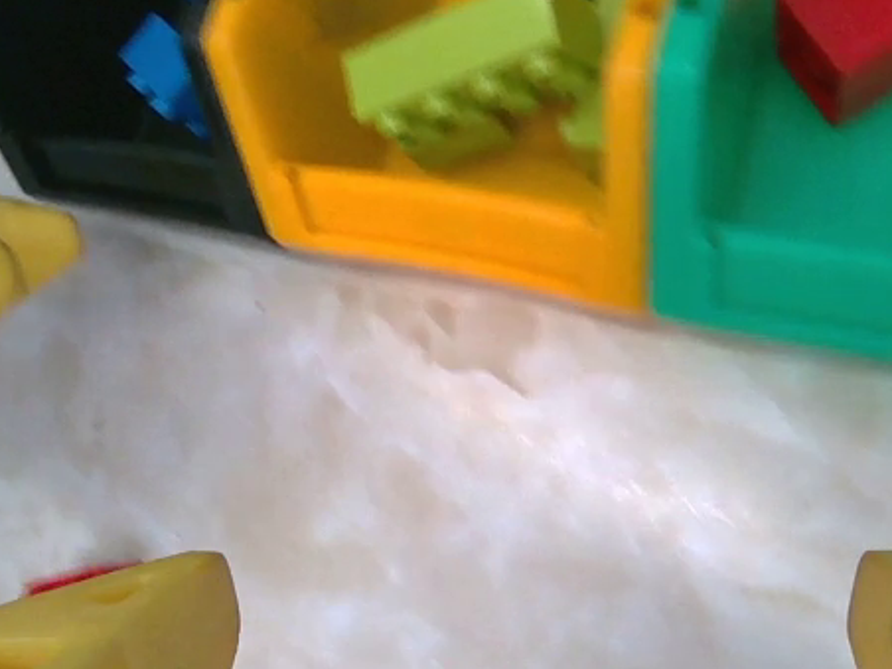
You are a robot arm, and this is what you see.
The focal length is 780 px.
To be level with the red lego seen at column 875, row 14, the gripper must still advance 13.4cm.
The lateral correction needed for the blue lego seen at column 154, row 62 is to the left.
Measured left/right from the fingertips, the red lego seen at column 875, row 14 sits 8.3cm to the right.
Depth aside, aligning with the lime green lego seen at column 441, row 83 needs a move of 2.5cm to the left and 3.5cm up.
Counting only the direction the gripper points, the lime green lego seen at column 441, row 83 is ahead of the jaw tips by 13.6cm.
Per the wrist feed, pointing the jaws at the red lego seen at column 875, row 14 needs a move up.
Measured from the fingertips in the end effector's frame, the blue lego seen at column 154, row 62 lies 12.6cm to the left, 3.2cm up and 19.5cm forward.
